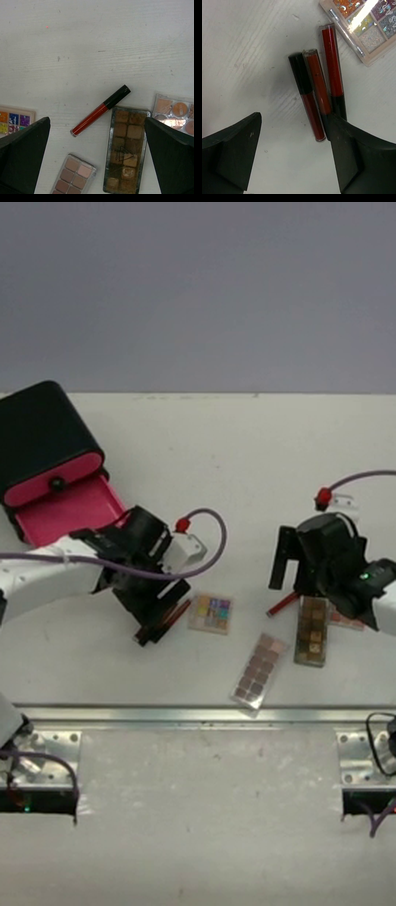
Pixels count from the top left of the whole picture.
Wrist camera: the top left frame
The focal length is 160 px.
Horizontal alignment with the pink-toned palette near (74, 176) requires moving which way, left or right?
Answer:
left
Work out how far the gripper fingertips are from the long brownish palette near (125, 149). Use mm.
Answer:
98
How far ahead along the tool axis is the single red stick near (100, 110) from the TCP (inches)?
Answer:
2.0
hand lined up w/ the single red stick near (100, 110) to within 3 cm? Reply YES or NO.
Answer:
NO.
